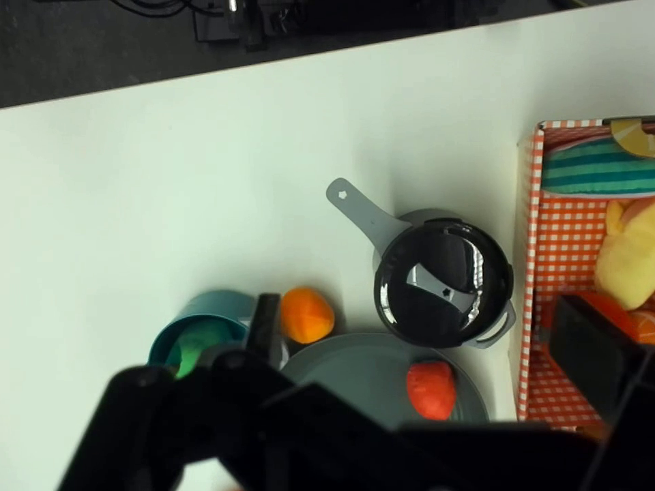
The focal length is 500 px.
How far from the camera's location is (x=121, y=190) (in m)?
0.500

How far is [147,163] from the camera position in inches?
19.43

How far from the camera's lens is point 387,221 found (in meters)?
0.432

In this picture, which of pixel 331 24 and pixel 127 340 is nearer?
pixel 127 340

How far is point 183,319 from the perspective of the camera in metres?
0.454

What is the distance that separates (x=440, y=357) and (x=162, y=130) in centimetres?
36.1

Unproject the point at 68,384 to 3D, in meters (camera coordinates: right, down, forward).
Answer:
(-0.289, 0.155, 0.554)

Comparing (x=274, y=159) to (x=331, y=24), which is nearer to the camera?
(x=274, y=159)

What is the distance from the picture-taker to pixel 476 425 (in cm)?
9.8

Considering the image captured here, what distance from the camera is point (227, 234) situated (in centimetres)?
51.0

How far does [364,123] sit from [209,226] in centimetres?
18.6

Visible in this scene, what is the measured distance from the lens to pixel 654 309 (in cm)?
50.2

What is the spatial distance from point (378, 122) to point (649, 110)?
0.837ft

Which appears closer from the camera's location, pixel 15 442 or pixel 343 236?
pixel 343 236

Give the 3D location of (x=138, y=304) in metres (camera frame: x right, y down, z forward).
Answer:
(-0.201, 0.063, 0.530)

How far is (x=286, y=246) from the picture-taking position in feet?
1.684

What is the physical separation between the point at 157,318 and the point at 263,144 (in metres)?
0.218

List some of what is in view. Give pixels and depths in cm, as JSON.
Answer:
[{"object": "citrus slice", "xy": [653, 329], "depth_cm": 47.2}]
